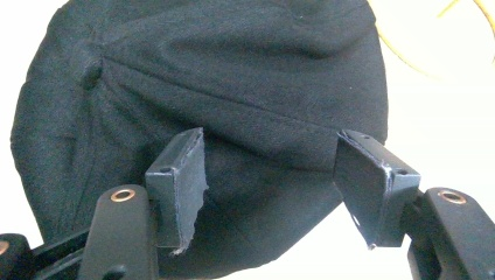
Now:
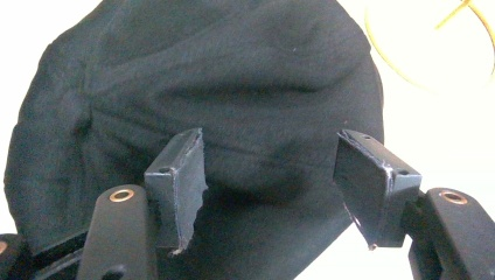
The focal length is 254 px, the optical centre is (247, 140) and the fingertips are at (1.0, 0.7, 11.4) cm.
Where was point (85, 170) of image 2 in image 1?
[93, 126]
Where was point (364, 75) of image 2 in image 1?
[369, 45]
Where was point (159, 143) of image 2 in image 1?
[168, 93]
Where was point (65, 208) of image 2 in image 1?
[72, 162]
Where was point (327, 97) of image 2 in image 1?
[332, 64]
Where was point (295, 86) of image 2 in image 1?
[302, 50]
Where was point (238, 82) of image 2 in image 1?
[246, 39]
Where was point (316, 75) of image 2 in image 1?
[323, 40]
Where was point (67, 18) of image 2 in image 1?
out of view
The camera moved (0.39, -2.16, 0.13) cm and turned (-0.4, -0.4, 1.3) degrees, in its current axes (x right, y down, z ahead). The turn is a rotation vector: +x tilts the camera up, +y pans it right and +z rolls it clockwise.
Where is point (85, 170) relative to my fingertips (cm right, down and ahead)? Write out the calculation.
Same point in image 1: (93, 126)
Lens distortion: small
With the camera's turn undone = (93, 126) rotated by (0.4, 0.4, -1.3) degrees = (95, 128)
Parallax in y = 128 - 170 = -42 px
Pixels from centre = 128 - 140 = -12 px
Depth = (focal length · move down - pixels from centre · move ahead) / parallax = (254 · (-2.16) - (-12) · 0.13) / (-42) = (-548.64 - (-1.56)) / (-42) = -547.08 / (-42) = 13.0 cm
Right of the camera = (x - centre x) · depth / focal length = (85 - 247) · 13.0 / 254 = -8.3 cm
Down from the camera = (y - centre y) · depth / focal length = (170 - 140) · 13.0 / 254 = 1.5 cm
From the fingertips = (right, down, depth) - fingertips = (-8.3, 1.5, 13.0) - (1.0, 0.7, 11.4) = (-9.3, 0.8, 1.6) cm
Between the fingers? no
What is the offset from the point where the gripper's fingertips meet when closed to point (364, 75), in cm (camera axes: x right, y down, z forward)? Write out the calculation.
Same point in image 1: (369, 45)
Lens distortion: small
With the camera's turn undone = (369, 45) rotated by (0.4, 0.4, -1.3) degrees = (369, 40)
Parallax in y = 40 - 75 = -35 px
Pixels from centre = 40 - 140 = -100 px
Depth = (focal length · move down - pixels from centre · move ahead) / parallax = (254 · (-2.16) - (-100) · 0.13) / (-35) = (-548.64 - (-13)) / (-35) = -535.64 / (-35) = 15.3 cm
Right of the camera = (x - centre x) · depth / focal length = (364 - 247) · 15.3 / 254 = 7.0 cm
Down from the camera = (y - centre y) · depth / focal length = (75 - 140) · 15.3 / 254 = -3.9 cm
From the fingertips = (right, down, depth) - fingertips = (7.0, -3.9, 15.3) - (1.0, 0.7, 11.4) = (6.0, -4.6, 3.9) cm
Between the fingers? no
